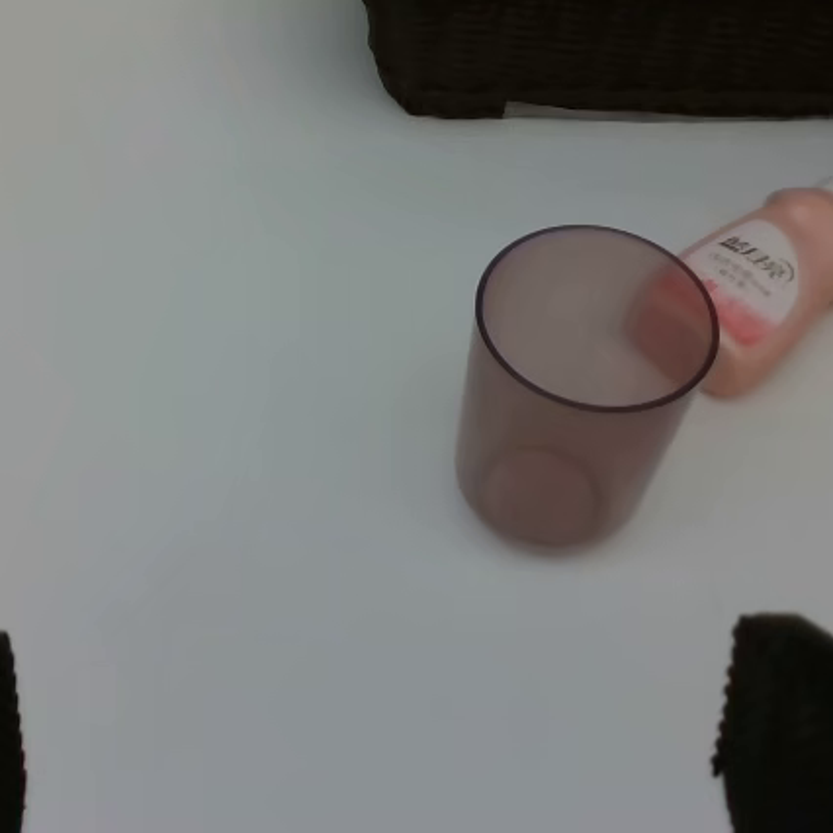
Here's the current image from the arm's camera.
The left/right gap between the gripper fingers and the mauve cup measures 7.8cm to the right.
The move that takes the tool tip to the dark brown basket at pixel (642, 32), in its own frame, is 12.0cm to the right, 1.3cm up and 39.1cm forward.
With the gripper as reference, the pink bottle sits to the right.
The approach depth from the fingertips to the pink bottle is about 29.8cm.
